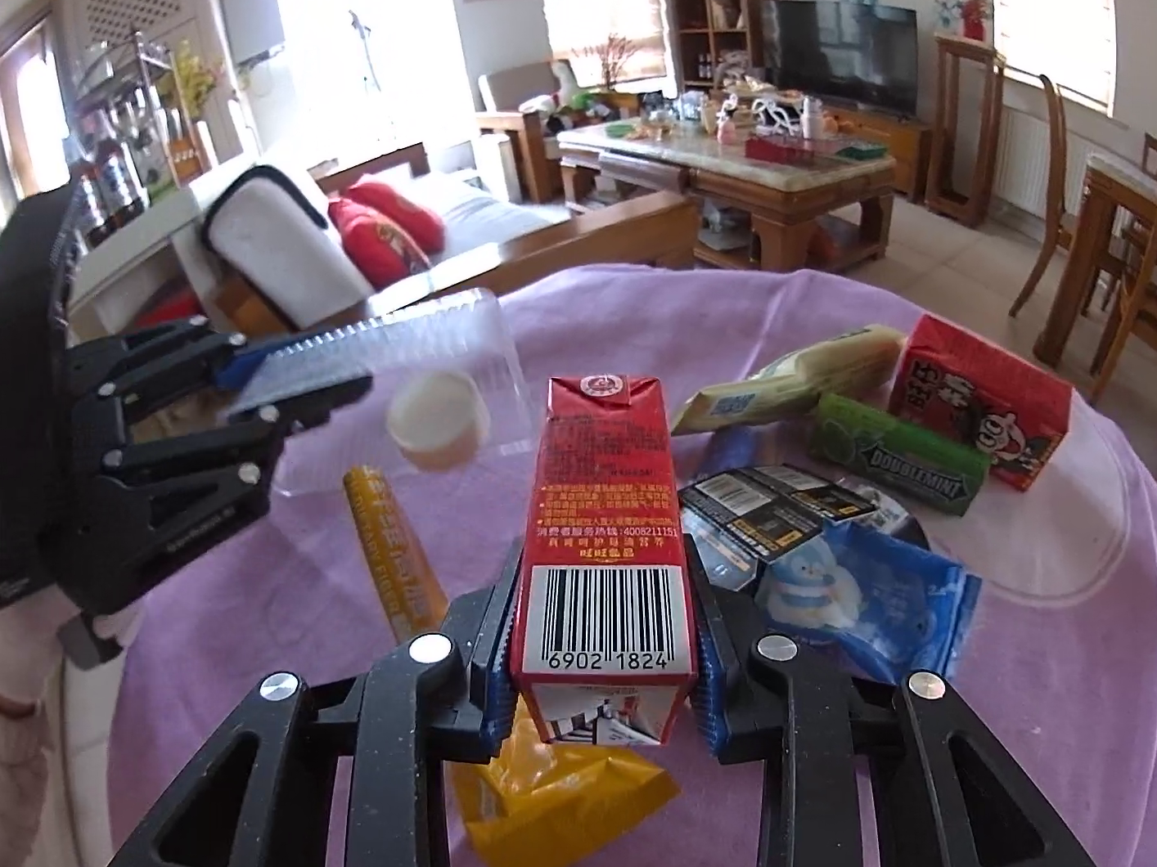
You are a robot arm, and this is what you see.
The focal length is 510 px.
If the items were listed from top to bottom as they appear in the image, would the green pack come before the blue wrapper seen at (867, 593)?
yes
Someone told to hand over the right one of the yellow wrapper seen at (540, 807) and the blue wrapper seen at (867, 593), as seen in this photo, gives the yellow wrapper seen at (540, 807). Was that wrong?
yes
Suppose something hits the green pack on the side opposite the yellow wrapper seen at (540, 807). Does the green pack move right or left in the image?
left
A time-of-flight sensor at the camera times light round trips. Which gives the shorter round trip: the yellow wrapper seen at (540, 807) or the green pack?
the yellow wrapper
